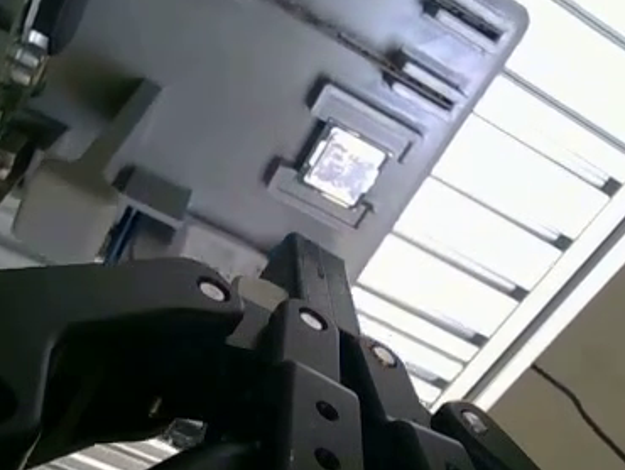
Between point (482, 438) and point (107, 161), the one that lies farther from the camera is point (107, 161).
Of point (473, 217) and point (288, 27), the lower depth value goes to point (288, 27).
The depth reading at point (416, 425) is 9.8 centimetres.
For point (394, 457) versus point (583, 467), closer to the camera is point (394, 457).
